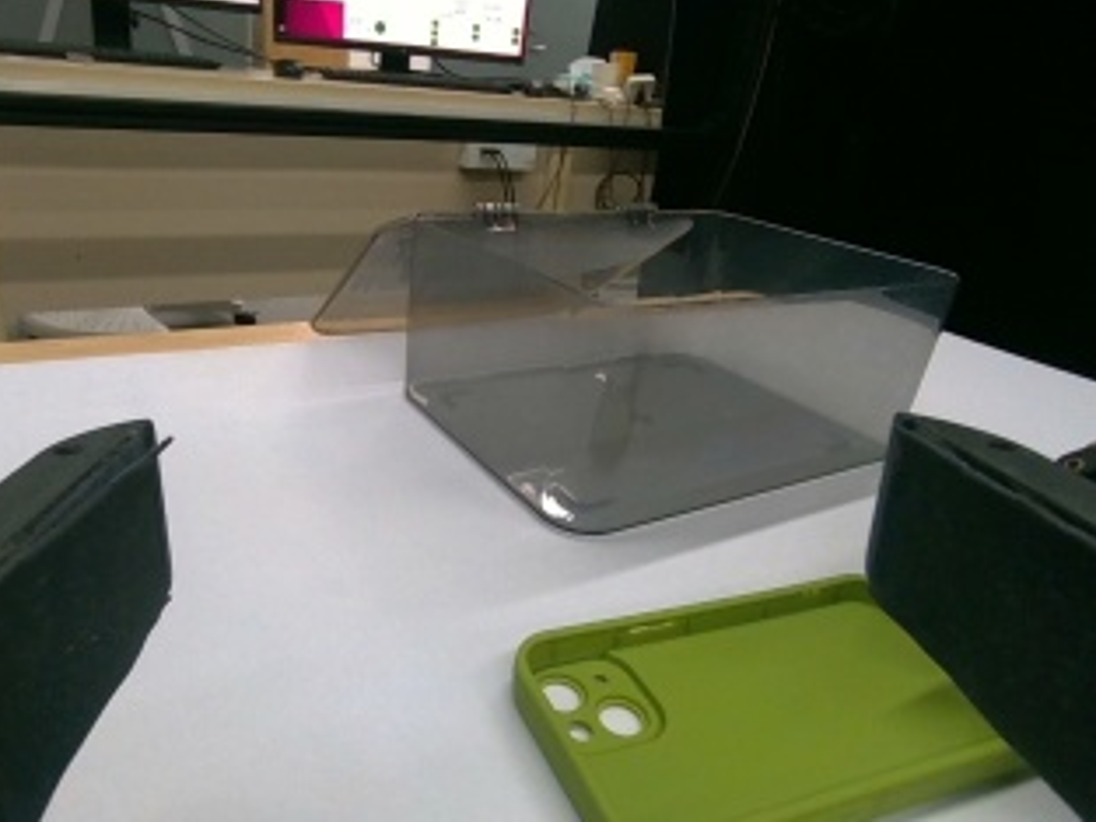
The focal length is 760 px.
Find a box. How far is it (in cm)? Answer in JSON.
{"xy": [667, 358], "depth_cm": 28.6}
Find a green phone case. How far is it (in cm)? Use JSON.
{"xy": [761, 708], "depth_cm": 22.9}
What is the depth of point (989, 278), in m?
1.286
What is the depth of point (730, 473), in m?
0.336
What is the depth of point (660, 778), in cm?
20.3
